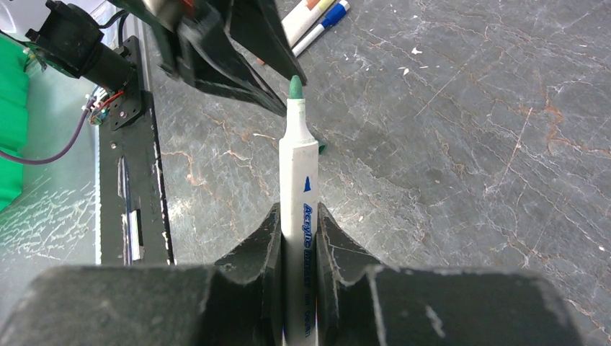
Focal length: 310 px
Input: From the camera, how far is the surface at <292, 262> in inches? Reply in plain English.
Output: The depth is 4.1 inches.
Input: In terms of distance from the camera, does the surface at <346, 262> exceed the surface at <394, 174>?
Output: No.
Input: distance camera the surface at <181, 232>
(Unit: inches) Reply in plain English.
Output: Somewhere near 14.9 inches.
Input: Straight-line distance, the surface at <320, 58> to the surface at <346, 262> in inches? Reply in plain English.
Output: I get 13.2 inches.
Input: Estimate how far from the lens the surface at <478, 285> is. (Unit: inches) Reply in plain English.
Output: Somewhere near 1.3 inches.
Input: camera to the surface at <320, 58> distance pls
(Unit: inches) Reply in plain English.
Output: Close to 14.7 inches.
